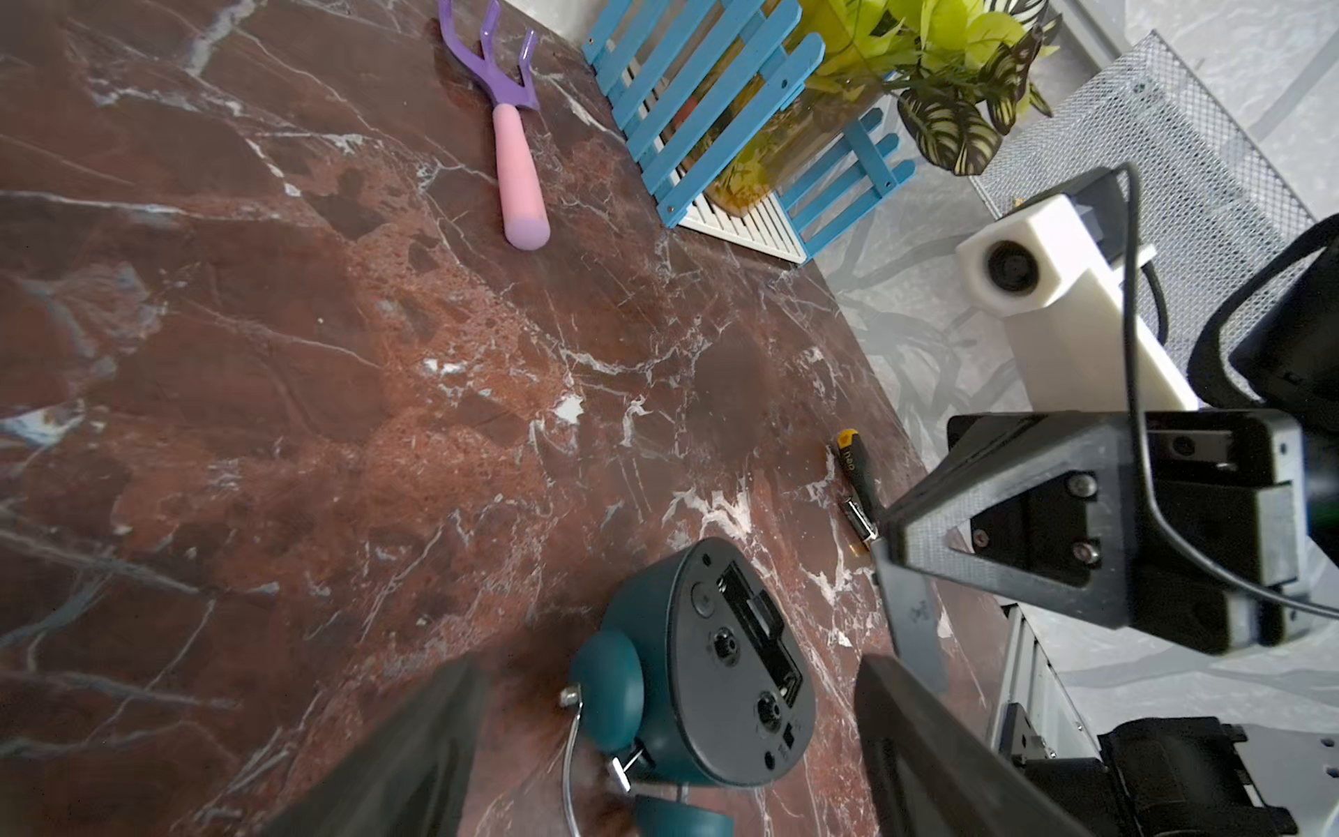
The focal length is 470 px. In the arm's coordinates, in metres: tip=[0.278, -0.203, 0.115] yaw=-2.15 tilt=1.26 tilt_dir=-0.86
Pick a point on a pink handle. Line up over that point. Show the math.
Pink handle: pixel (518, 181)
Going straight down, the gripper lands at: (461, 740)
Gap right in the image ~ -0.049 m (measured parallel to the ground, though from here the point appears right of the landing spot)
Gap up in the image ~ 0.252 m
Image right, in the arm's axes = (cos(yaw), sin(yaw)) = (cos(-2.15), sin(-2.15)) = (-0.547, -0.837)
Image up, in the arm's axes = (-sin(yaw), cos(yaw)) = (0.837, -0.547)
Move = gap right * image right + gap up * image up = -0.049 * (-0.547, -0.837) + 0.252 * (0.837, -0.547) = (0.238, -0.097) m
Target = tip + move = (0.278, -0.203) + (0.238, -0.097) = (0.516, -0.300) m
Distance to move = sqrt(0.238**2 + (-0.097)**2) = 0.257 m
Already lined up (within 0.02 m)? 0.257 >= 0.02, so no
